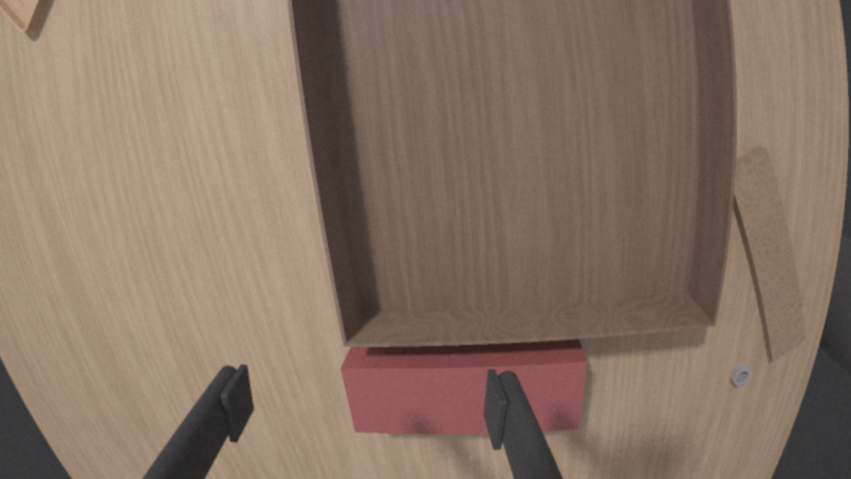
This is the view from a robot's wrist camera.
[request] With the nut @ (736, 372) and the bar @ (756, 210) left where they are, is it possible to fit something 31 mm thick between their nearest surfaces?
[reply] No
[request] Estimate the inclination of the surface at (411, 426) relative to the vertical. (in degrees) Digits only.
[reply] 90
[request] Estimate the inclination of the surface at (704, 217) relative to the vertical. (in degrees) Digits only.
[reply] 0
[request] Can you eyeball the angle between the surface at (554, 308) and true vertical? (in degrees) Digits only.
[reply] 1
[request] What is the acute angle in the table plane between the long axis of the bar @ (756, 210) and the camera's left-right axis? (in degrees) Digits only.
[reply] 58
